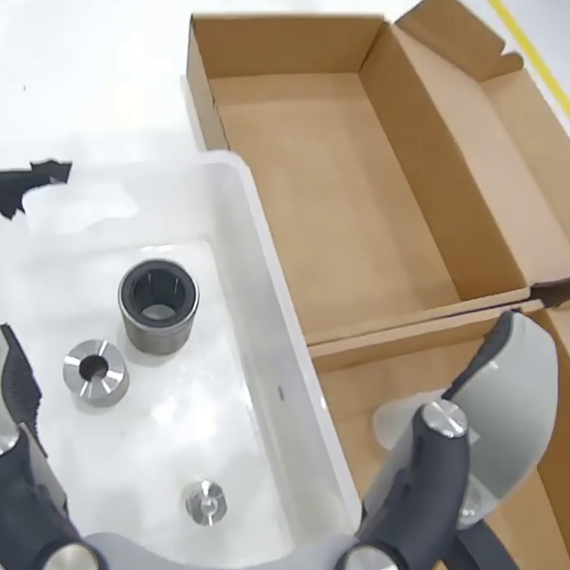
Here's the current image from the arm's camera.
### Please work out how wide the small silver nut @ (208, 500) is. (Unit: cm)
2.5 centimetres

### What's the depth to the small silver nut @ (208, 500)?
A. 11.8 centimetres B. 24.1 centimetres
B. 24.1 centimetres

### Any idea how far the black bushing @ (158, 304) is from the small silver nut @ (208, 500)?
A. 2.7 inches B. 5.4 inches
B. 5.4 inches

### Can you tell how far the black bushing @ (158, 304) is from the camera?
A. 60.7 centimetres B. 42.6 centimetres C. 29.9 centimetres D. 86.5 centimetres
C. 29.9 centimetres

